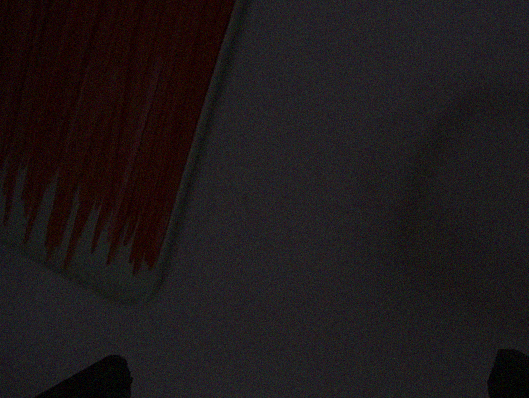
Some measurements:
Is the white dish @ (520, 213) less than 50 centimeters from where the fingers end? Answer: yes
